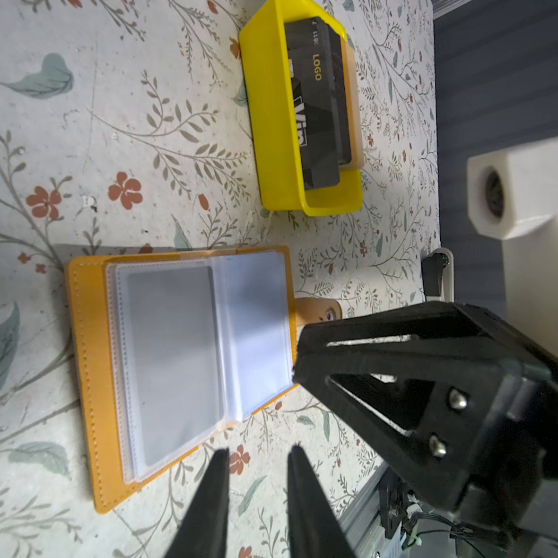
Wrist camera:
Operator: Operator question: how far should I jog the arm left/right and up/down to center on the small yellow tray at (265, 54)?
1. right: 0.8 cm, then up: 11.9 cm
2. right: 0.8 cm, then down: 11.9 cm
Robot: 1. right: 0.8 cm, then up: 11.9 cm
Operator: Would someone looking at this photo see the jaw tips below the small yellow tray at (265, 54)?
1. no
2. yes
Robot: 2. yes
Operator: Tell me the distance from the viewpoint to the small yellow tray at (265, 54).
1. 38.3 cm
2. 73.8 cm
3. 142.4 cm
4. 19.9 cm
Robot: 4. 19.9 cm
